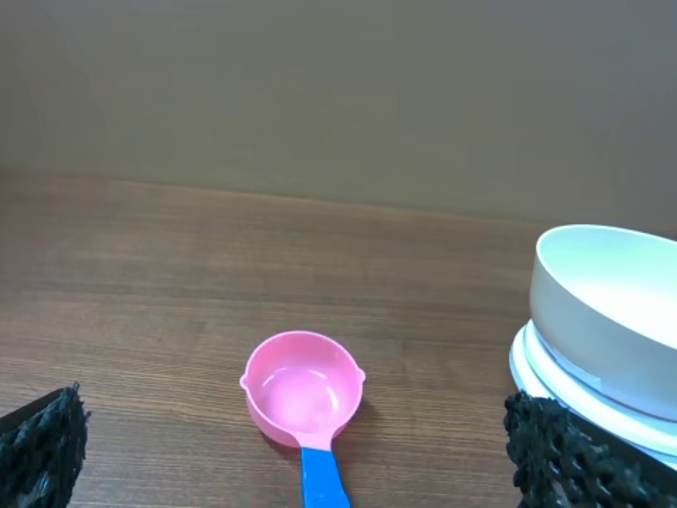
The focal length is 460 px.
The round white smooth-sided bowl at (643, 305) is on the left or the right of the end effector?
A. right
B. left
A. right
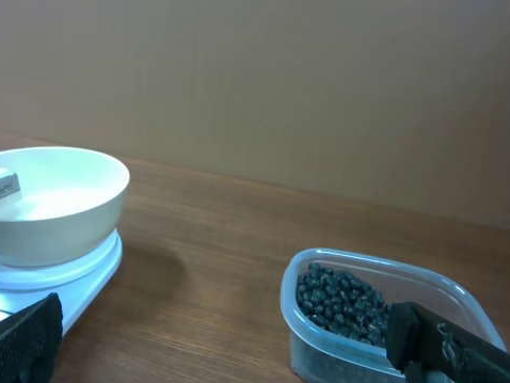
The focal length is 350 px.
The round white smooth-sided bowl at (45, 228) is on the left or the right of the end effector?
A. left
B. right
A. left
